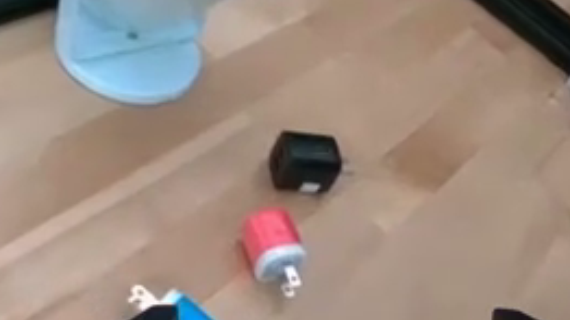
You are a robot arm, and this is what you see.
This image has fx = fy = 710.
Along the viewing direction, how far away is the point at (40, 192)?
[A] 160.3 cm [B] 81.1 cm [C] 20.8 cm [D] 41.1 cm
[D]
which of the point at (227, 83) and the point at (477, 105) does the camera see from farther away
[A] the point at (227, 83) [B] the point at (477, 105)
[B]
The point at (310, 318) or the point at (558, 253): which one is farther away from the camera?
[A] the point at (558, 253) [B] the point at (310, 318)
[A]
What is the depth value of the point at (366, 273)?
[A] 46.9 cm [B] 79.0 cm
[A]
